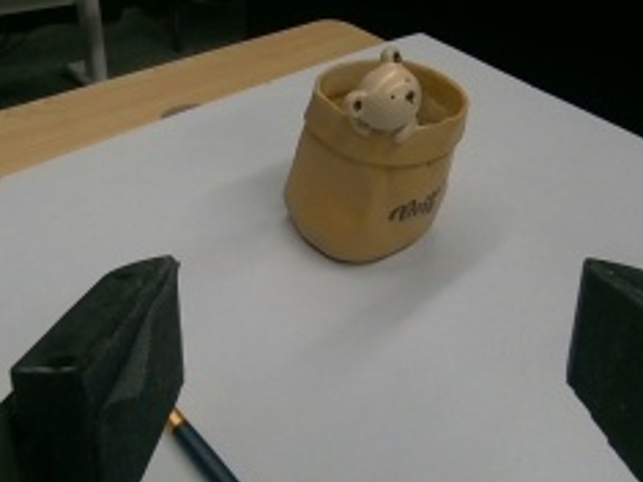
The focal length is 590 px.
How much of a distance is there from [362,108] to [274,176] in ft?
0.397

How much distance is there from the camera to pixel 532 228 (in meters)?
0.349

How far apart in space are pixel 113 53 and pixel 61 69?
0.164 m

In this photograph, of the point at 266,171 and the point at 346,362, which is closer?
the point at 346,362

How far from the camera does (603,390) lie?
0.297 feet

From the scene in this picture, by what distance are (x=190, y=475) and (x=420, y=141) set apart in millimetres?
167

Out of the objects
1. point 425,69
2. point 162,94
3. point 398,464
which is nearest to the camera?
point 398,464

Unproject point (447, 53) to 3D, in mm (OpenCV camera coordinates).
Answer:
(110, -163, 524)

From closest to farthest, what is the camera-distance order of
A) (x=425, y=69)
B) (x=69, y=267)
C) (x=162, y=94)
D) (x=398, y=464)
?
(x=398, y=464) < (x=69, y=267) < (x=425, y=69) < (x=162, y=94)

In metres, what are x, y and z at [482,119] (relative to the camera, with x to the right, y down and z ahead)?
(0.119, -0.089, 0.442)

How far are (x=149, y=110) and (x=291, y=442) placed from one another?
0.289m

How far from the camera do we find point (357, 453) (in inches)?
8.89

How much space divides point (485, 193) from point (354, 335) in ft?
0.497

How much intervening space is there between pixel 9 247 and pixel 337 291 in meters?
0.160

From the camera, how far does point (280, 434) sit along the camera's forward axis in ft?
0.746

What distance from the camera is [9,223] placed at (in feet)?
0.969

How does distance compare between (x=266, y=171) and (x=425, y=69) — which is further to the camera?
(x=266, y=171)

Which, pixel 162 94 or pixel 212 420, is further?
pixel 162 94

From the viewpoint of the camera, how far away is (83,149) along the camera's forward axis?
35.1 cm

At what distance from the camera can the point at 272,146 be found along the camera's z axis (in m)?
0.378

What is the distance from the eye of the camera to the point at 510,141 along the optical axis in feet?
1.390

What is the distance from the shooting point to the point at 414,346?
27.0 cm

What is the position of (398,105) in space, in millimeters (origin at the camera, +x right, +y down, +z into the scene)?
(31, -54, 241)
